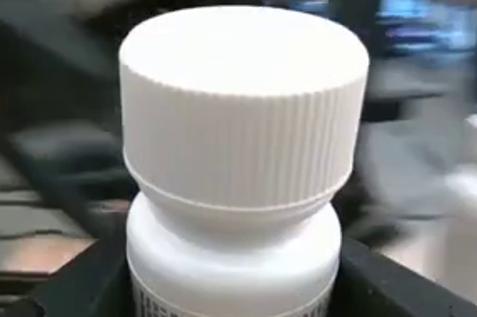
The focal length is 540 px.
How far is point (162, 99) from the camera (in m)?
0.065
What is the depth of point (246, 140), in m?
0.064
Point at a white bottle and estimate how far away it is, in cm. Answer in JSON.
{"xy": [242, 75], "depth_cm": 6.5}
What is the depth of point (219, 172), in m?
0.067
